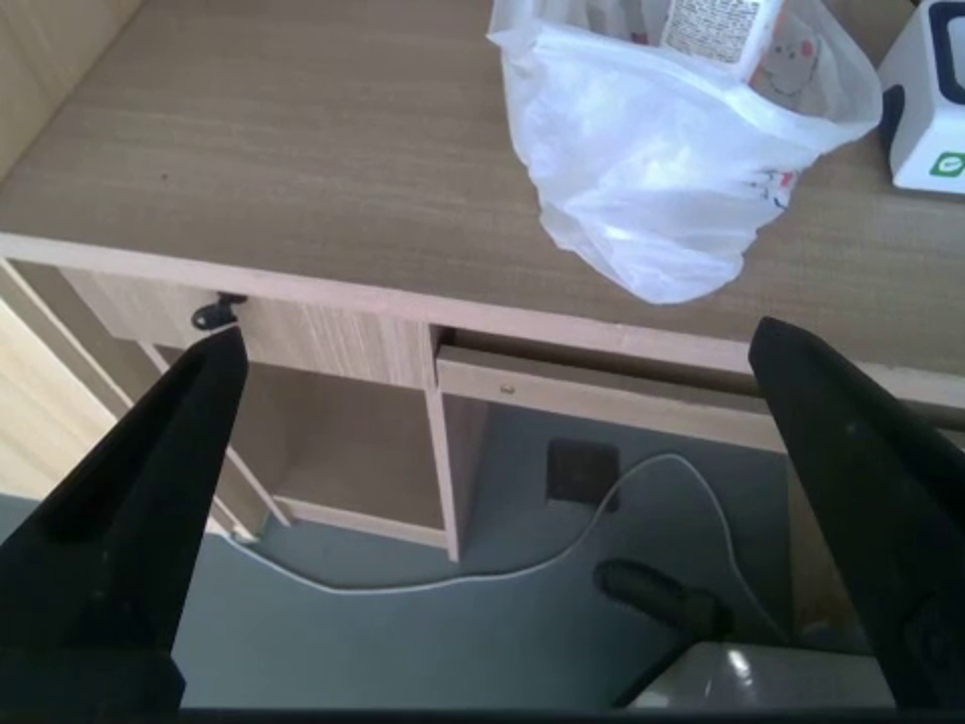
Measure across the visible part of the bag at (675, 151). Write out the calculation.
Actual size: about 16.7 cm
Edge pixels: (517, 151), (829, 151)
Apparent size = 829 - 517 = 312 px
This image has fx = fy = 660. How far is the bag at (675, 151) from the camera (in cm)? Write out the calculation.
Depth = focal length * actual size / apparent size = 660 * 16.7 / 312 = 35.3 cm
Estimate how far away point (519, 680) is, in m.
0.95
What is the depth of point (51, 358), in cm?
57.9
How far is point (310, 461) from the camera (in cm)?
99.1
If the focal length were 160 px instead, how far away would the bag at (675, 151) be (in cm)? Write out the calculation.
Depth = focal length * actual size / apparent size = 160 * 16.7 / 312 = 8.6 cm
